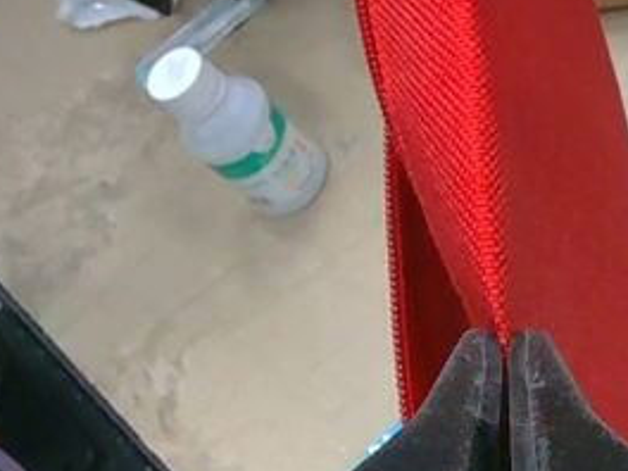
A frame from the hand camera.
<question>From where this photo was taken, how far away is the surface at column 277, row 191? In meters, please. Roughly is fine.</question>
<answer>0.53 meters</answer>
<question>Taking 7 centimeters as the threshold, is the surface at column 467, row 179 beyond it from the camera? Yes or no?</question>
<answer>yes</answer>
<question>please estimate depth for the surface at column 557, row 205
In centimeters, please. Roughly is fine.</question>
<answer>16 centimeters</answer>
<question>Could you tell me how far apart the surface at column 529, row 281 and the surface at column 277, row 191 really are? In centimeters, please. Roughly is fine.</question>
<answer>38 centimeters</answer>
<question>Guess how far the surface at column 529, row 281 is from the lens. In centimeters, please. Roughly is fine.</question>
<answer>15 centimeters</answer>
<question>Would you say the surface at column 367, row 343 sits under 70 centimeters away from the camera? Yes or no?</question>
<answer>yes</answer>
